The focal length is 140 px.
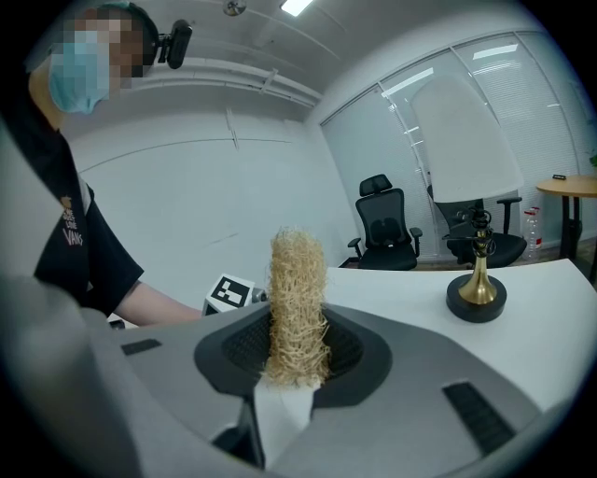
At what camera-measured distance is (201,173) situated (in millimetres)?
1178

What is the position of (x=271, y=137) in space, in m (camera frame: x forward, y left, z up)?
(1.711, 0.359, 1.355)

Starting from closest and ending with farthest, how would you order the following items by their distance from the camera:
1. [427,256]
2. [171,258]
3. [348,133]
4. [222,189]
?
1. [171,258]
2. [222,189]
3. [427,256]
4. [348,133]

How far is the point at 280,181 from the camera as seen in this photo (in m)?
1.707

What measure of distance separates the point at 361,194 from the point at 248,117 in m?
1.802

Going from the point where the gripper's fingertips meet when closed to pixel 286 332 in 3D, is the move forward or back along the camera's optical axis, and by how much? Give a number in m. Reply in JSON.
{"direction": "back", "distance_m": 0.029}

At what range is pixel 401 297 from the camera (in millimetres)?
280

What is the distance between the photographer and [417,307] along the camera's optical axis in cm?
22.7

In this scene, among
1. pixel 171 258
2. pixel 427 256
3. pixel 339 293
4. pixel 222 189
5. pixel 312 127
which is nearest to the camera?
pixel 339 293

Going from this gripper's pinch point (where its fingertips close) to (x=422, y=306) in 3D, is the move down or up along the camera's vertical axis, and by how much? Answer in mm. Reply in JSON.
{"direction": "down", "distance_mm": 98}

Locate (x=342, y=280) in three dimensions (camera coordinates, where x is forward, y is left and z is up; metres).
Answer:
(0.479, -0.161, -0.162)

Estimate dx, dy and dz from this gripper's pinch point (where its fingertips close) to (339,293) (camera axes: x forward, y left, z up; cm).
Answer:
(30.5, -13.6, -12.9)

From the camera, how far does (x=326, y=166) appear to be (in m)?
2.137

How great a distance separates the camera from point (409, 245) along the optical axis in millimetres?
1174

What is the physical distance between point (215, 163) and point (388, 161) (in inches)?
80.05

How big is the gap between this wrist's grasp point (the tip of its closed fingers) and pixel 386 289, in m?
0.353

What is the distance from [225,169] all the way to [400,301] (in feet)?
5.550

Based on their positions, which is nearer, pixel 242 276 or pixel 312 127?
pixel 242 276

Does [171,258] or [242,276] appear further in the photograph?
[242,276]

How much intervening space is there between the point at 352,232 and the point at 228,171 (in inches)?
75.78

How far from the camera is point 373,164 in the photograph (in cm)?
164.5

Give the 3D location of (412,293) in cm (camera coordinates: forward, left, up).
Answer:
(27.1, -27.9, -14.1)

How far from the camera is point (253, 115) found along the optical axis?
1.571 m

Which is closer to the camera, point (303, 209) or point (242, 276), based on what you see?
point (242, 276)

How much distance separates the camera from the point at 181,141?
1.048 metres

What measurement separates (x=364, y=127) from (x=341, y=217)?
136.4 cm

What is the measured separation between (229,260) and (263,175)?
1.024 m
